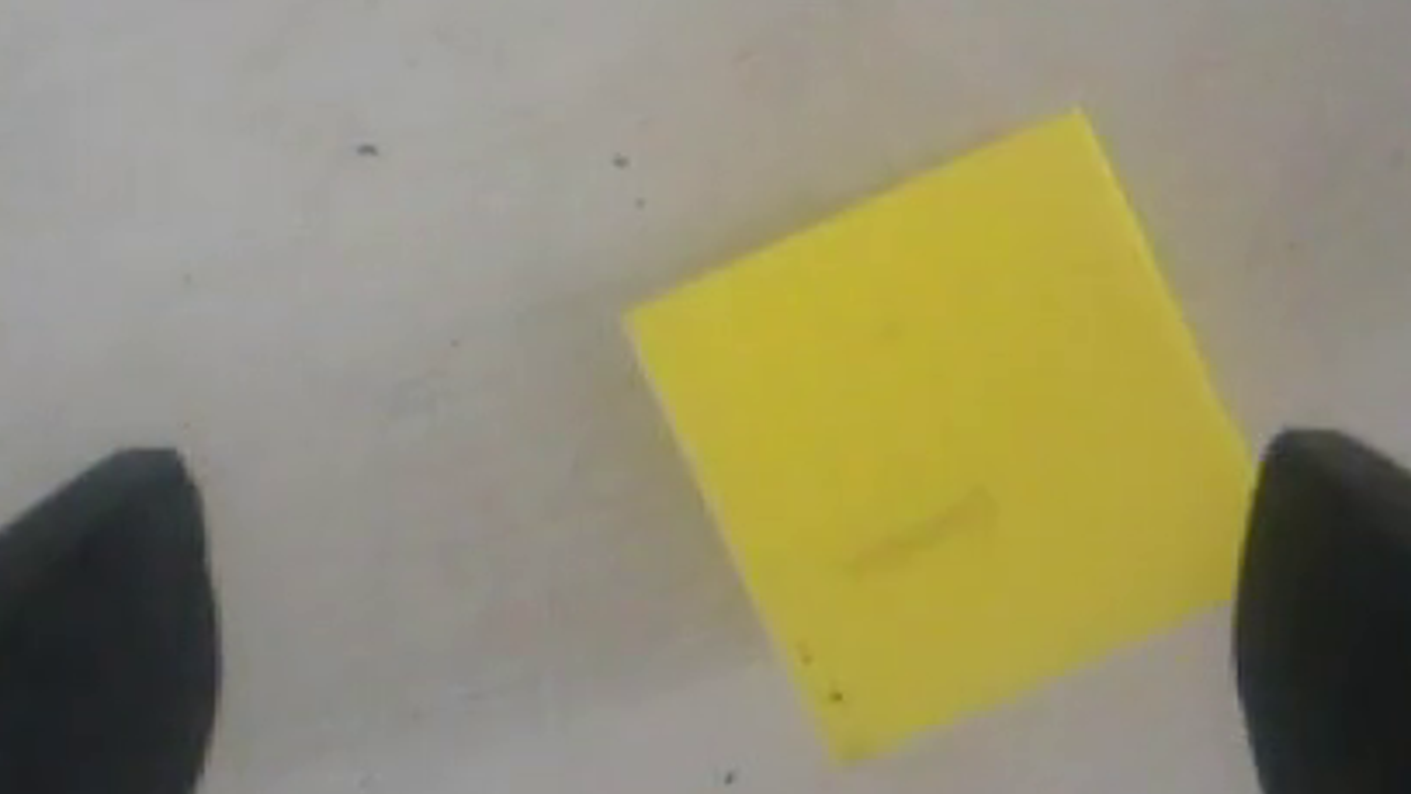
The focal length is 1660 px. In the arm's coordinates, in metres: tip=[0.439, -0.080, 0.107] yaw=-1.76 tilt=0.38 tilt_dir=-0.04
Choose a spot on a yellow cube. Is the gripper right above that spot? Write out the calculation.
Yellow cube: at (965, 452)
Where the gripper would land: (725, 501)
Error right in the picture ~ 0.027 m
Error up in the picture ~ 0.006 m
Picture right, in the arm's axes = (cos(yaw), sin(yaw)) = (cos(-1.76), sin(-1.76)) = (-0.188, -0.982)
Picture up, in the arm's axes = (-sin(yaw), cos(yaw)) = (0.982, -0.188)
Move = error right * picture right + error up * picture up = 0.027 * (-0.188, -0.982) + 0.006 * (0.982, -0.188) = (0.001, -0.028) m
Target = tip + move = (0.439, -0.080) + (0.001, -0.028) = (0.440, -0.108) m
Length of the move = sqrt(0.001**2 + (-0.028)**2) = 0.028 m
Lined up (within 0.02 m)? 0.028 >= 0.02, so no
